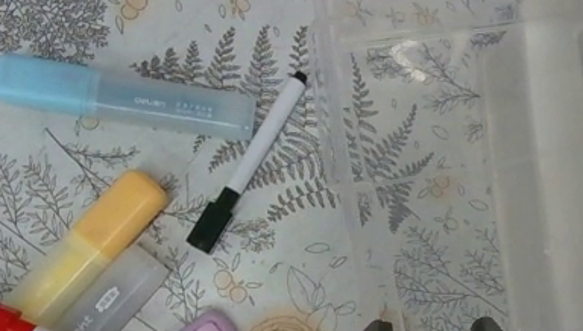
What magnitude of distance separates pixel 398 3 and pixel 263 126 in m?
0.104

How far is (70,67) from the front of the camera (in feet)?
1.134

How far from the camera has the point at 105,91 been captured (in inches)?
13.48

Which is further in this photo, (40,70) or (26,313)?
(40,70)

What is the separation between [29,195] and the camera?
0.349 m

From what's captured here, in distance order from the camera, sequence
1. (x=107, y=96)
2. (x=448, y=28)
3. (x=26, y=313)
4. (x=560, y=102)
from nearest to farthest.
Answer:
(x=560, y=102)
(x=26, y=313)
(x=107, y=96)
(x=448, y=28)

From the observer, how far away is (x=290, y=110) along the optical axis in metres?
0.352

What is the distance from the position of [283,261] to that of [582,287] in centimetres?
15.0

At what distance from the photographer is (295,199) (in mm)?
349

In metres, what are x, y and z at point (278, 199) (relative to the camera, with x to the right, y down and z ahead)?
(-0.005, 0.018, 0.349)

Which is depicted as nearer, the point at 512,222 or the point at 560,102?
the point at 560,102

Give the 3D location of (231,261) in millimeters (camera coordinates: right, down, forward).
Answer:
(-29, 49, 342)

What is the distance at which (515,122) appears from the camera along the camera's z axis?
14.08 inches

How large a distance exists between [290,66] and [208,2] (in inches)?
2.08

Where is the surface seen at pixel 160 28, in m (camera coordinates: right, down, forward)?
(-0.064, -0.068, 0.368)

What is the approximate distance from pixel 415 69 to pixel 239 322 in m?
0.165

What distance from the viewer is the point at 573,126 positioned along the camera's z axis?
28.2cm

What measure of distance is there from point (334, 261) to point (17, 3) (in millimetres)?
201

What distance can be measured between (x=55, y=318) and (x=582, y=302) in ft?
0.787

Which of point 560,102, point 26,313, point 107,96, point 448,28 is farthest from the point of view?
point 448,28

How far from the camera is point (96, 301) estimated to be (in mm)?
324

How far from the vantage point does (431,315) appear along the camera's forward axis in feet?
1.102
